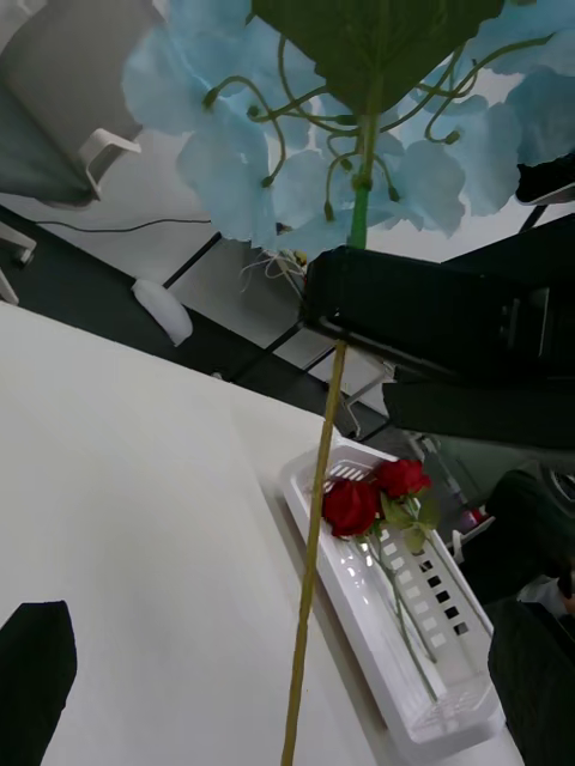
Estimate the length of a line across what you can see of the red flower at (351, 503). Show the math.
Physical span ≈ 7.8 cm
Endpoints: (351, 481), (351, 535)
Span in the image = 535 − 481 = 54 px
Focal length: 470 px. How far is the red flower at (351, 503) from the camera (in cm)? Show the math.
Depth = focal length × physical span / span in the image = 470 × 7.8 / 54 = 67.9 cm
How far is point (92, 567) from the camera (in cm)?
35.9
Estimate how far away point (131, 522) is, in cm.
41.9
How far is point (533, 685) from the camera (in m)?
0.083
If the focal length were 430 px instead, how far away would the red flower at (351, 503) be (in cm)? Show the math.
Depth = focal length × physical span / span in the image = 430 × 7.8 / 54 = 62.1 cm
